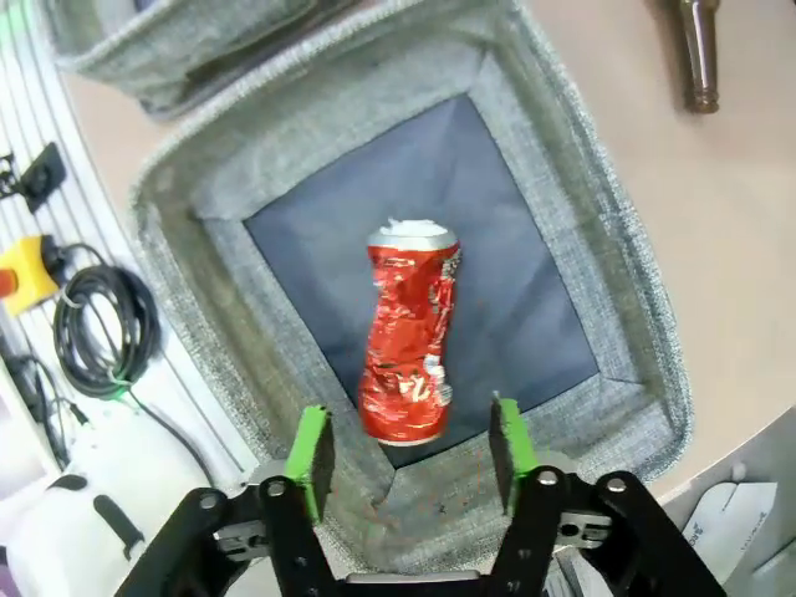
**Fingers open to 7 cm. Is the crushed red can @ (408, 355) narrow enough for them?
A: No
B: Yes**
B

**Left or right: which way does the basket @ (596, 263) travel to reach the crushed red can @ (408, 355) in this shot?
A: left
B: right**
A

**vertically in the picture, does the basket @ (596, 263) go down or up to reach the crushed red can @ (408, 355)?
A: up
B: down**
B

